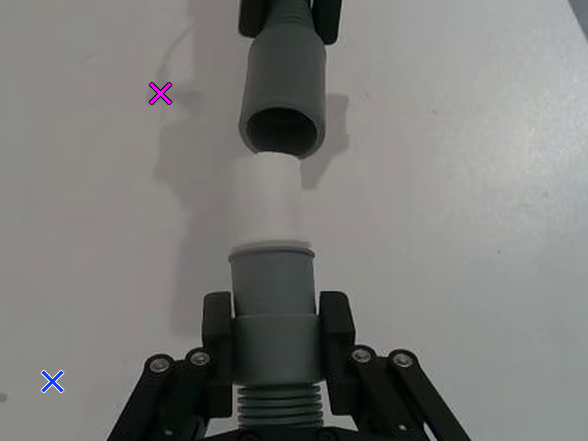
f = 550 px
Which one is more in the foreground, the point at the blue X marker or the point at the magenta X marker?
It's the point at the blue X marker.
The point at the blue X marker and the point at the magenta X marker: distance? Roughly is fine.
About 0.14 m.
